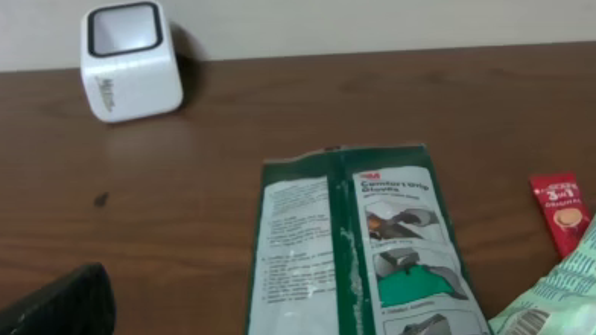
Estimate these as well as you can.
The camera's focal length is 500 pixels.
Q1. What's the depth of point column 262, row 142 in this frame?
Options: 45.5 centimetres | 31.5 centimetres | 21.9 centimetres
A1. 45.5 centimetres

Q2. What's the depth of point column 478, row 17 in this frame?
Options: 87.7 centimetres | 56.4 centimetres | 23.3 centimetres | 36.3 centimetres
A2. 56.4 centimetres

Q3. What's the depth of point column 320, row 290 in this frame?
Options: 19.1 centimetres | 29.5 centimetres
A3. 29.5 centimetres

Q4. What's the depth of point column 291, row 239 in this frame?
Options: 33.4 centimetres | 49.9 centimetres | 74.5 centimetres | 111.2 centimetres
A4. 33.4 centimetres

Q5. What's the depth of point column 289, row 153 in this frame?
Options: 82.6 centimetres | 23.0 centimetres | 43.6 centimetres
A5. 43.6 centimetres

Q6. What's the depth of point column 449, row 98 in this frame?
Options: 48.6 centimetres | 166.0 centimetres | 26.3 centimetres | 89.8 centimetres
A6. 48.6 centimetres

